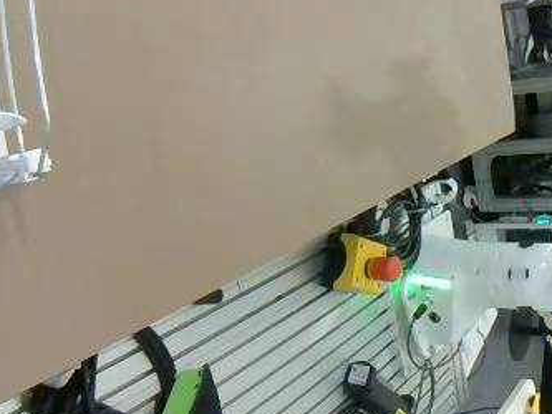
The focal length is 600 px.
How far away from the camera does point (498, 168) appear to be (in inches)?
110.46

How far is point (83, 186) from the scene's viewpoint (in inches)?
17.23

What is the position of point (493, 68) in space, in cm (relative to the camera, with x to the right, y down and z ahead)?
(37.2, -23.9, 97.4)

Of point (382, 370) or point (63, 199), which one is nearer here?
point (63, 199)

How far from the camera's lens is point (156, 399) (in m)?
0.644

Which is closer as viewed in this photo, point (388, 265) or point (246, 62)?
point (246, 62)

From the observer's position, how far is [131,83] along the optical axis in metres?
0.465

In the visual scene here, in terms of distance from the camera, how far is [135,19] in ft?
1.522

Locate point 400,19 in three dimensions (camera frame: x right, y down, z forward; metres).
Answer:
(0.160, -0.248, 0.755)

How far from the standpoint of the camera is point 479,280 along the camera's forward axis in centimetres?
91.6

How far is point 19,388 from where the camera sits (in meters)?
0.396

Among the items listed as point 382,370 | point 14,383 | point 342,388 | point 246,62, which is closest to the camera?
point 14,383

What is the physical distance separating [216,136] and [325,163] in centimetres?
15.6

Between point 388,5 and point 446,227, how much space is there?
0.504 m

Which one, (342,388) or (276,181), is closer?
(276,181)

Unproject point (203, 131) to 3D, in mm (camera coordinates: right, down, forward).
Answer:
(-64, -65, 521)

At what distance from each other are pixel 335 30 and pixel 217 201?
25.6 cm

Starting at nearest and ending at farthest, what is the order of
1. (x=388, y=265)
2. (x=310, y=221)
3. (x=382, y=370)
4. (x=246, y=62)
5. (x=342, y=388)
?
(x=246, y=62), (x=310, y=221), (x=388, y=265), (x=342, y=388), (x=382, y=370)

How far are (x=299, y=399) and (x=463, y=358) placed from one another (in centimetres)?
50.4

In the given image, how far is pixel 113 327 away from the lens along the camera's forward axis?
45.7 cm

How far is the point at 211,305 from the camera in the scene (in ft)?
2.321

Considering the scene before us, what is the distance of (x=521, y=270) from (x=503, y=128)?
0.278 m

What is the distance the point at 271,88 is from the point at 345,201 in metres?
0.165
